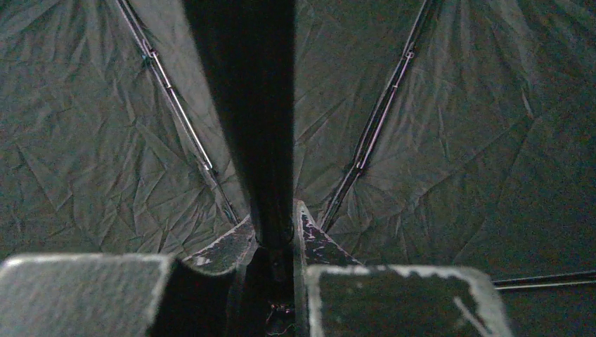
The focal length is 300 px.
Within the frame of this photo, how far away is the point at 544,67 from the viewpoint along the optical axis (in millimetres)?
238

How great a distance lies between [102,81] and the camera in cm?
27.9

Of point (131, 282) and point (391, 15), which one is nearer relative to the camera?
point (131, 282)

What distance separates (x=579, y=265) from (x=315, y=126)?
0.206 m

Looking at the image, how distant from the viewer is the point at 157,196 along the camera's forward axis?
9.54 inches

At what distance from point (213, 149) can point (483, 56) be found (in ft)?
0.781

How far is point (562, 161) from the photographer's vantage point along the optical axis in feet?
0.703

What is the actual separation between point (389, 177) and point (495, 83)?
116 millimetres

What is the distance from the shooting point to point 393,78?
0.830 feet

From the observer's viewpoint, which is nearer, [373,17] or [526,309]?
[526,309]

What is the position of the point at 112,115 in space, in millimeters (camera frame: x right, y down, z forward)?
(-165, -49, 268)

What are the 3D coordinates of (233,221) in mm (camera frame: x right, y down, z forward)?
(-48, 39, 229)

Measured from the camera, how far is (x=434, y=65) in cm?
25.5

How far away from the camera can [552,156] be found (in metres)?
0.217

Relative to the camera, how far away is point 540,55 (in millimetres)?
242

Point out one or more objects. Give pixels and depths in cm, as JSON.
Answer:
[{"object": "black underside", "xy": [456, 140], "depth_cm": 23.3}, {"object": "shaft", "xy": [270, 140], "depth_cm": 5.2}]

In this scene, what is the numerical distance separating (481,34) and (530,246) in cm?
17.6

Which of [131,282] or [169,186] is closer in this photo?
[131,282]
